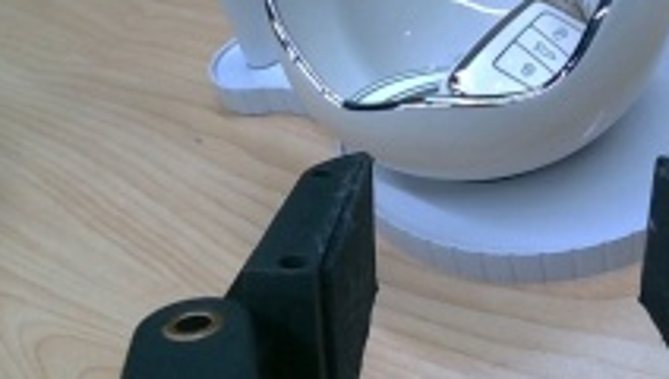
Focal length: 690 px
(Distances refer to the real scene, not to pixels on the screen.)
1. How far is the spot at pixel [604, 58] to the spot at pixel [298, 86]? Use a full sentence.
A straight line from the spot at pixel [604, 58] to the spot at pixel [298, 86] would be 97 mm long.
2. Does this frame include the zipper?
no
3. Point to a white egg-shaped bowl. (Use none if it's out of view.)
[484, 11]
